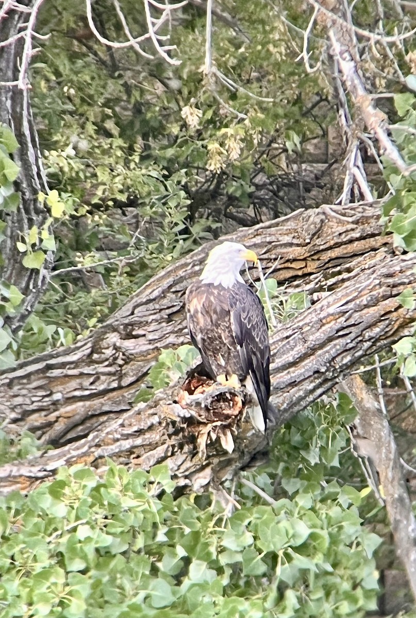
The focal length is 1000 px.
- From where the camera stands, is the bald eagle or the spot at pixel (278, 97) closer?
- the bald eagle
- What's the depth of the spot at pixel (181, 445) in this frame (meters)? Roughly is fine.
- approximately 3.4 m
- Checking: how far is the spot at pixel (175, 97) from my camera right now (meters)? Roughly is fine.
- approximately 5.3 m
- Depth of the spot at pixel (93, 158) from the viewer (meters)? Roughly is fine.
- approximately 5.1 m
